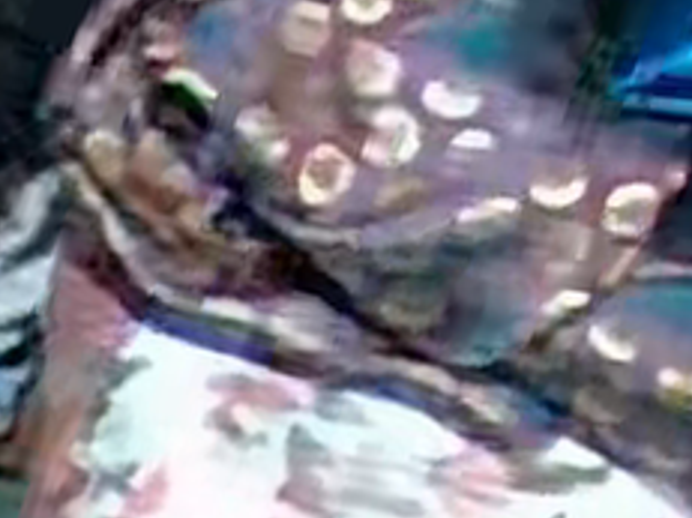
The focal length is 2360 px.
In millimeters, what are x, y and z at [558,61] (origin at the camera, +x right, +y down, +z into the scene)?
(63, -59, 701)

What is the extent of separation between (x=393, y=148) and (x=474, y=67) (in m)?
0.036

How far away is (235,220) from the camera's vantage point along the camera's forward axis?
2.277 ft

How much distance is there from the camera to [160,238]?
2.311 ft

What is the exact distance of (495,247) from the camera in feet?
2.224

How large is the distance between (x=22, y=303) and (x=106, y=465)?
4.34 inches

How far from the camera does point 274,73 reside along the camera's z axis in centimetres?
67.6

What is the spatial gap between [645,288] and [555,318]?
0.030 metres

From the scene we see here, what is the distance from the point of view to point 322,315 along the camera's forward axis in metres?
0.708

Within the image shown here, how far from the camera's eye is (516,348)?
27.48 inches

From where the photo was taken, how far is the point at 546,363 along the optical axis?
0.701 metres

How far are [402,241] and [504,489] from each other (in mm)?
89

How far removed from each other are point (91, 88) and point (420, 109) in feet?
0.317

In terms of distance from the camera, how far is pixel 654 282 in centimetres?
70.1

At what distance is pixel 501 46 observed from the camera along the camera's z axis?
0.702m

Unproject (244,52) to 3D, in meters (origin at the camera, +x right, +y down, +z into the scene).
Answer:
(-0.029, -0.059, 0.674)

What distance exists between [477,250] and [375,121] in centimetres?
4.8

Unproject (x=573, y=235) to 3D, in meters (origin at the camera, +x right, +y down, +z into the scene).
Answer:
(0.066, -0.007, 0.683)
